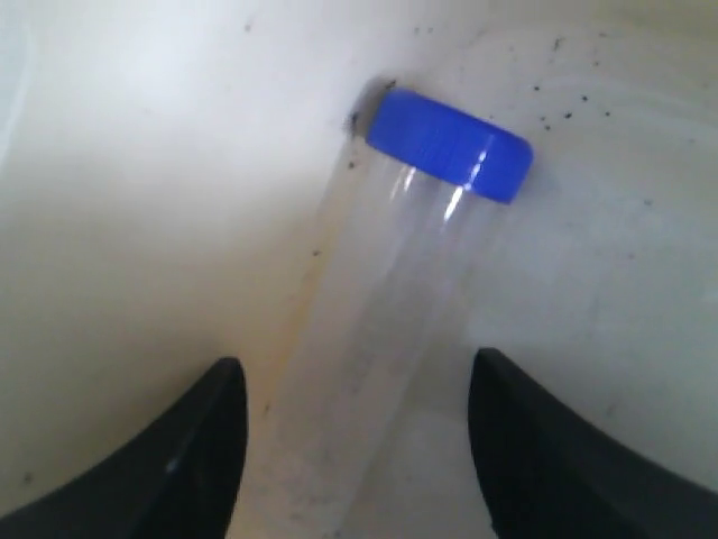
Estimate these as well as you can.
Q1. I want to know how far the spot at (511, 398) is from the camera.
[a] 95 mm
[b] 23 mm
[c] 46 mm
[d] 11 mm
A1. [a]

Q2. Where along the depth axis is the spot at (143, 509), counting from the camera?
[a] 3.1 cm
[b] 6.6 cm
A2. [b]

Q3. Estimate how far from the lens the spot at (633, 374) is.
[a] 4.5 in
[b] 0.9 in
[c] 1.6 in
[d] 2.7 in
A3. [a]

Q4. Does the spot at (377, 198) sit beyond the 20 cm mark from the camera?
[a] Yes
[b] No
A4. [b]

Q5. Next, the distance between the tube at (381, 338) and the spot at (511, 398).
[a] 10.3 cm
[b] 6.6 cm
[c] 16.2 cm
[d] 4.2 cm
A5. [d]

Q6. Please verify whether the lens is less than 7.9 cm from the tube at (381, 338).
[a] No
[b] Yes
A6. [a]

